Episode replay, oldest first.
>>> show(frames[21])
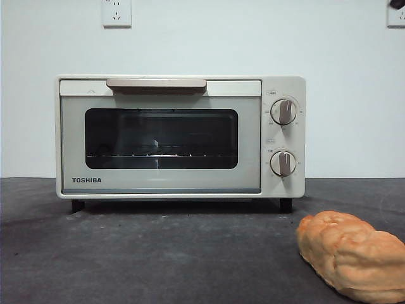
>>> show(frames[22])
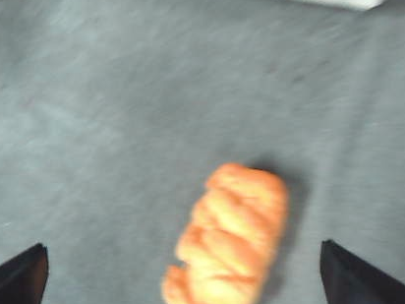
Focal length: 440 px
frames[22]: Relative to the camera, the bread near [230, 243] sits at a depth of 278 mm.
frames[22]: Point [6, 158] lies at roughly 416 mm from the camera.
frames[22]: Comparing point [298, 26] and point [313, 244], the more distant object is point [298, 26].
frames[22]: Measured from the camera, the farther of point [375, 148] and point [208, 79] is point [208, 79].
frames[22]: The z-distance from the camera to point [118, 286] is 333 mm.
